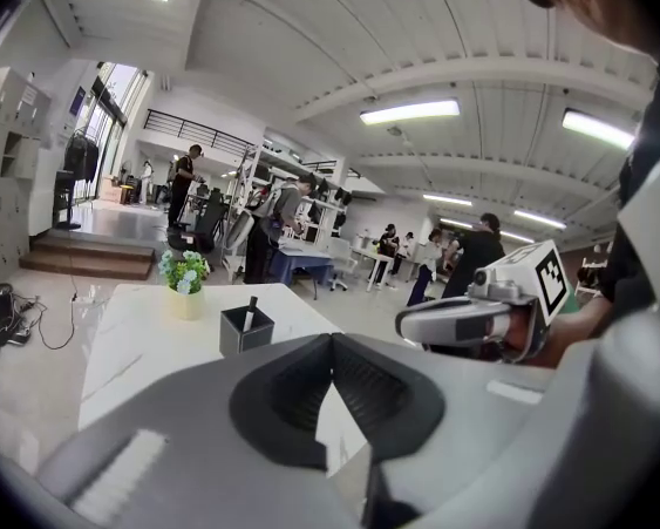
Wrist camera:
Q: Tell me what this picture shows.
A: A gripper faces a white table with a potted plant and a dark square pen holder, while several people stand around a large, bright room with desks and ceiling lights.
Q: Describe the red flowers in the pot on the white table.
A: The flowers in the pot are not red; they are light blue with green leaves.
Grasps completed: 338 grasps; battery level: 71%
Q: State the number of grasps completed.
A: 338 grasps have been completed.
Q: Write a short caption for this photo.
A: Gripper view of a busy workspace
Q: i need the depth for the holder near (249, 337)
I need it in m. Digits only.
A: 0.32
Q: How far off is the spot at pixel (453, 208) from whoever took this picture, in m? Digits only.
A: 4.68
